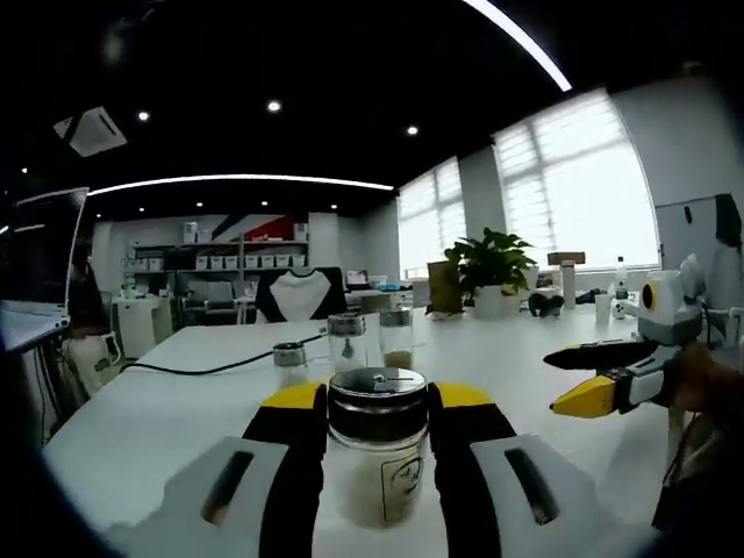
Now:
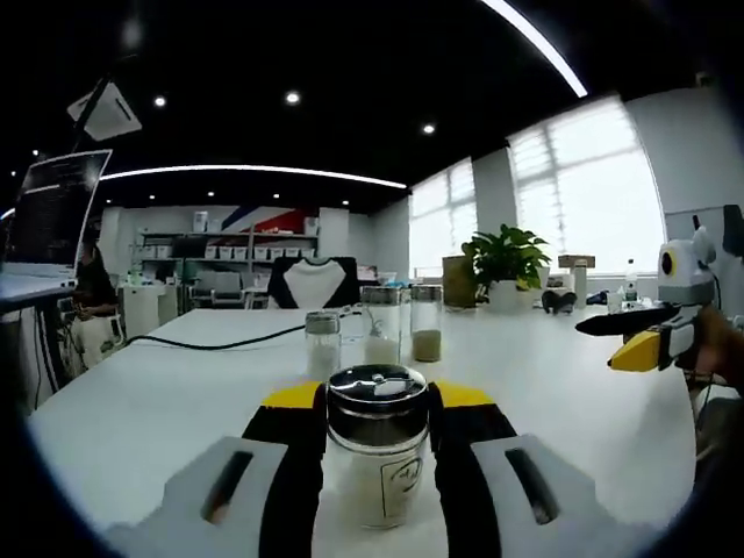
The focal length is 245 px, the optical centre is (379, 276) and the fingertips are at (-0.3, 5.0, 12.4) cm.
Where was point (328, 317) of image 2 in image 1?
[293, 352]
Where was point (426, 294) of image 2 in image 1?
[394, 319]
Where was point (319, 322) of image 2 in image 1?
[285, 356]
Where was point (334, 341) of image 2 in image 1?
[302, 370]
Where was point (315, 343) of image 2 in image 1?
[285, 373]
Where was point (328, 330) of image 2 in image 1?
[295, 363]
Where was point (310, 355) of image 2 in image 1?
[282, 383]
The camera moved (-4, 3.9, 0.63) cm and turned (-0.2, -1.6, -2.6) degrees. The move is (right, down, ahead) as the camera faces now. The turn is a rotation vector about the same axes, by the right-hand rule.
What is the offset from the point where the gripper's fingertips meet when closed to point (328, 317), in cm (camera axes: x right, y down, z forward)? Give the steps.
Same point in image 1: (293, 352)
Lens distortion: too large to triangulate
Estimated depth ≈ 28.7 cm
Right of the camera ≈ -6.2 cm
Down from the camera ≈ 5.0 cm
From the fingertips = (right, down, depth) - fingertips = (-6.2, 5.0, 28.7) - (-0.3, 5.0, 12.4) = (-5.9, 0.0, 16.3) cm
Is that point where the fingertips would close? no
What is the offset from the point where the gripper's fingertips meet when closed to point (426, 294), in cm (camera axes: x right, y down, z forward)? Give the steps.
Same point in image 1: (394, 319)
Lens distortion: small
Without the rotation = (394, 319) rotated by (0.2, 1.6, 2.6) degrees = (399, 319)
Parallax in x = 399 - 426 = -27 px
Pixels from centre = 399 - 379 = 20 px
Depth = (focal length * move right - pixels from centre * move ahead) / parallax = (245 * (-4) - 20 * 0.63) / (-27) = (-980 - 12.6) / (-27) = -992.6 / (-27) = 36.8 cm
Right of the camera = (x - centre x) * depth / focal length = (426 - 379) * 36.8 / 245 = 7.1 cm
Down from the camera = (y - centre y) * depth / focal length = (294 - 276) * 36.8 / 245 = 2.7 cm
From the fingertips = (right, down, depth) - fingertips = (7.1, 2.7, 36.8) - (-0.3, 5.0, 12.4) = (7.4, -2.3, 24.4) cm
Is that point where the fingertips would close? no
